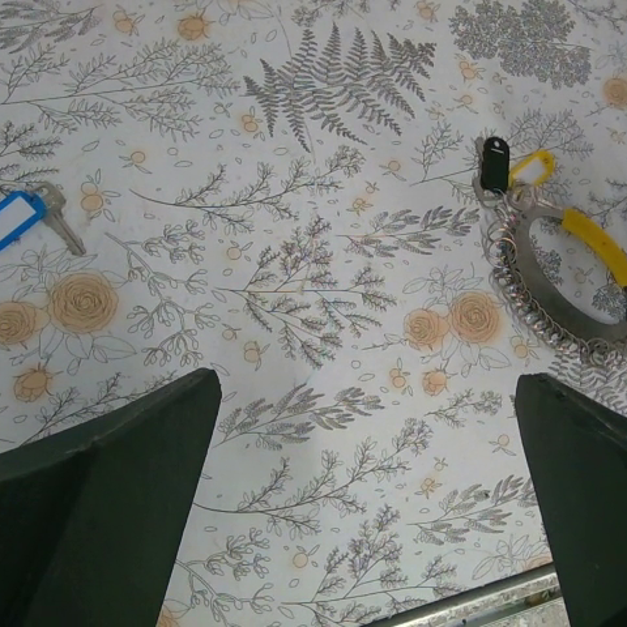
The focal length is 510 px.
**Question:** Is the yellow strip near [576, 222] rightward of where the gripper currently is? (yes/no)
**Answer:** Yes.

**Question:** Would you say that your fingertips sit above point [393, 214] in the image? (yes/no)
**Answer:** No.

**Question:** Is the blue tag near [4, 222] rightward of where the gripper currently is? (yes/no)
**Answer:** No.

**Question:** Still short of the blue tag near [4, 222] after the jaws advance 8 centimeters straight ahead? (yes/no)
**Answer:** Yes.

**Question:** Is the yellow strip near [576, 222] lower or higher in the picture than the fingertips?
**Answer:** In the picture, the yellow strip near [576, 222] appears higher than the fingertips.

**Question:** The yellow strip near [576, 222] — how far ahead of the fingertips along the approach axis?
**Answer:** Close to 23.5 centimeters.

